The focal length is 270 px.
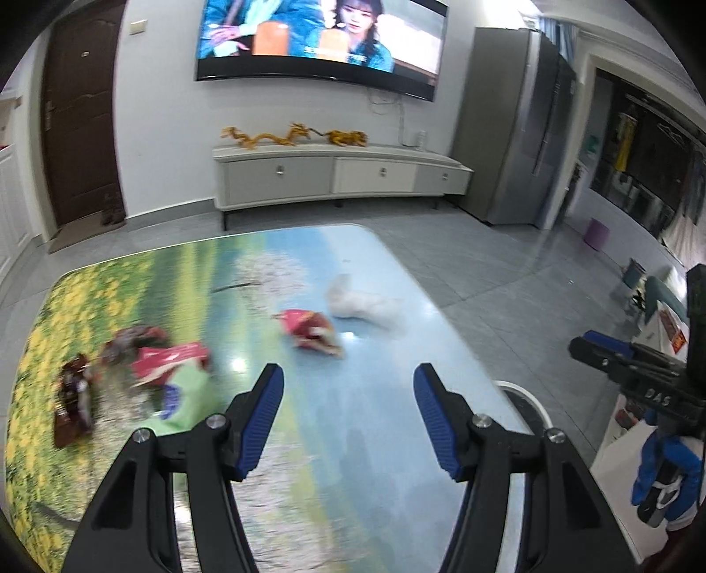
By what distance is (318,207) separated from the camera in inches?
63.92

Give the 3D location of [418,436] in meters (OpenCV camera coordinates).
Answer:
(0.057, 0.116, 0.198)

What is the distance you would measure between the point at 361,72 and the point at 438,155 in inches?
35.27

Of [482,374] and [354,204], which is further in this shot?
[354,204]

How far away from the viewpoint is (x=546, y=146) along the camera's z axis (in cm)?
155.1

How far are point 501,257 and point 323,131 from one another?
135.2cm

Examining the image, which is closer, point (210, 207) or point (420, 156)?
point (210, 207)

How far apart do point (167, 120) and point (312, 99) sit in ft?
2.749

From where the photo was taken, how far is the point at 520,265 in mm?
1480

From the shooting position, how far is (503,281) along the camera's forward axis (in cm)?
128.2

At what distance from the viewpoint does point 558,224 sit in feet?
8.857

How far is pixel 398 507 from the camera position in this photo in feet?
0.495

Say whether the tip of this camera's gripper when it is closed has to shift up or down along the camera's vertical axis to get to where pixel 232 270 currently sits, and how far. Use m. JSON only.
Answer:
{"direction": "up", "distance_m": 0.069}

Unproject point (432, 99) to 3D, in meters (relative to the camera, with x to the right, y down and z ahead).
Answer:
(0.590, -1.407, 1.494)

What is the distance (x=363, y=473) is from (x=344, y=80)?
5.706 feet

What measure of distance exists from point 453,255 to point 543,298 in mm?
590

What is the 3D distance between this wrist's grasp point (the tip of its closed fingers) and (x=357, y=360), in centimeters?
12.5

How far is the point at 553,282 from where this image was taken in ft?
4.613

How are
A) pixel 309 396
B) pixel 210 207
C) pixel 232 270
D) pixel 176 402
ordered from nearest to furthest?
pixel 176 402 < pixel 309 396 < pixel 232 270 < pixel 210 207

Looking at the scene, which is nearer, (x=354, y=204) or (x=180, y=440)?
(x=180, y=440)

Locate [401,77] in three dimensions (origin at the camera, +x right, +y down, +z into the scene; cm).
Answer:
(33.9, -142.1, 130.9)

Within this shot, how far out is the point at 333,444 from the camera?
18.7cm

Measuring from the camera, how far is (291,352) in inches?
9.80

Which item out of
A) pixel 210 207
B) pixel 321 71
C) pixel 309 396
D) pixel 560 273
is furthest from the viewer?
pixel 560 273

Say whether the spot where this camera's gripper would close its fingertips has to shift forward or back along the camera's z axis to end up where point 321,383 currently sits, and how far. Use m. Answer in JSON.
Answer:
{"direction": "forward", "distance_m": 0.098}

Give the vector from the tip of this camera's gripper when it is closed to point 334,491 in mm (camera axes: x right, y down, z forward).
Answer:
(-11, 105, 27)

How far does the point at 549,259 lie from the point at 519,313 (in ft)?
3.380
